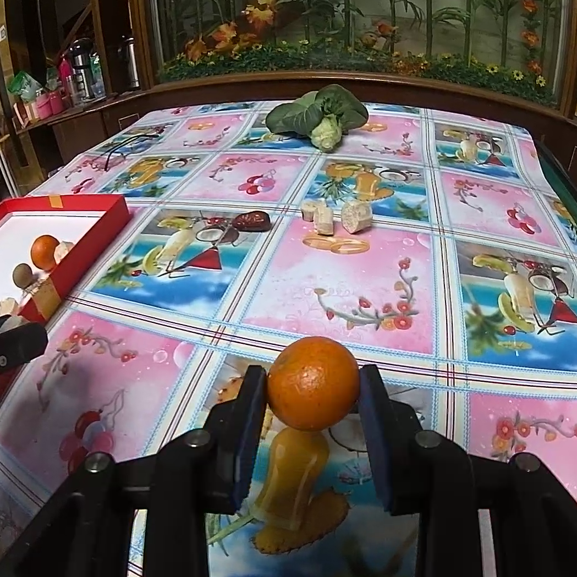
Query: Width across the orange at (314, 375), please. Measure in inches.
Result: About 1.2 in
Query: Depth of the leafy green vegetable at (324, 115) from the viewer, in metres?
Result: About 0.411 m
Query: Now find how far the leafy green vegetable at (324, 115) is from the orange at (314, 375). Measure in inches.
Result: About 15.9 in
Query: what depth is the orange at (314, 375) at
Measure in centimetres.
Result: About 10.4 cm
